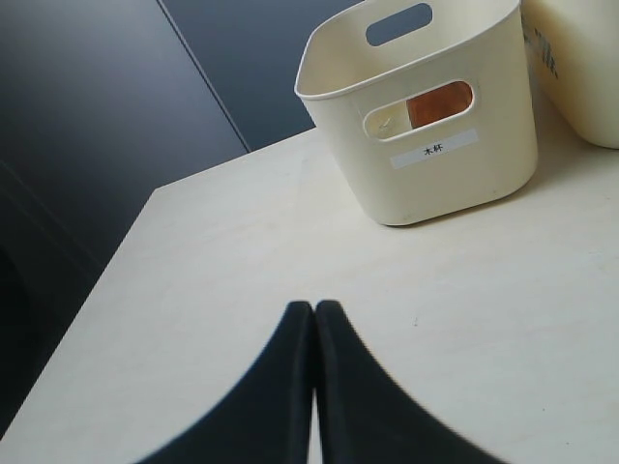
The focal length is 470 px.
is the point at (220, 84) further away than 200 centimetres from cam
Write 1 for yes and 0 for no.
0
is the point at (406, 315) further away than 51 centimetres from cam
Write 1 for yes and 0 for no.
0
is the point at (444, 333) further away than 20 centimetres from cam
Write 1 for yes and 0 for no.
1
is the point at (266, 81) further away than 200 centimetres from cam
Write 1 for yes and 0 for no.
0
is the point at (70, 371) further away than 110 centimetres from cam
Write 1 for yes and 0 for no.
0
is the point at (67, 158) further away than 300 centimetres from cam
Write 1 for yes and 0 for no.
0
